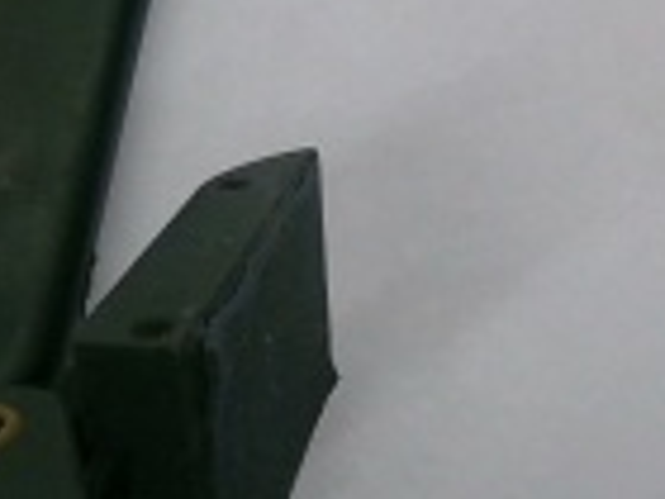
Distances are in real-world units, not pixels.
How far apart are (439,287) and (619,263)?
3.2cm

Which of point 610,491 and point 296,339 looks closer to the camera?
point 296,339

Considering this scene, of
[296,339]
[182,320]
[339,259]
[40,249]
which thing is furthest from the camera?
[339,259]

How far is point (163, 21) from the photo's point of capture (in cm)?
15.3

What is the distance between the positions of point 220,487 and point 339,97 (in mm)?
92

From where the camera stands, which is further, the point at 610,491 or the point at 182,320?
the point at 610,491

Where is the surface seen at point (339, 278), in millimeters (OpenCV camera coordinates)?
(2, 4, 147)

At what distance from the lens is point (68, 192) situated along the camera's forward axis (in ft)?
0.43

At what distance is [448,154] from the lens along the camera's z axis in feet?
0.52

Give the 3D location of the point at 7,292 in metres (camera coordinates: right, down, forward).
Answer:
(-0.036, 0.005, 0.124)

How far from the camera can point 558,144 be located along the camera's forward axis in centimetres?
16.5

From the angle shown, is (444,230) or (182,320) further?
(444,230)

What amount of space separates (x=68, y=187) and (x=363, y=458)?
5.0 centimetres

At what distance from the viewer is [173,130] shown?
0.486ft

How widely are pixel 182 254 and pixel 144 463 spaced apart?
18mm

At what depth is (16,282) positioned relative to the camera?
0.12 metres

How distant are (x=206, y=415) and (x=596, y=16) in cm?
12.9

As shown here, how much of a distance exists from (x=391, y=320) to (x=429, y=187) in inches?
0.87

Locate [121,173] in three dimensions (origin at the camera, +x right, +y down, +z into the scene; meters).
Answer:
(-0.027, -0.010, 0.144)

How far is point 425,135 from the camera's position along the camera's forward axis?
15.8 centimetres

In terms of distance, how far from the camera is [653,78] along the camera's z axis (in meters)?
0.17

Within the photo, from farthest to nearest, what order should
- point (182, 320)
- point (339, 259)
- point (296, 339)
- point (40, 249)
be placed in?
point (339, 259), point (40, 249), point (296, 339), point (182, 320)

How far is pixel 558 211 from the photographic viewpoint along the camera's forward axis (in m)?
0.16
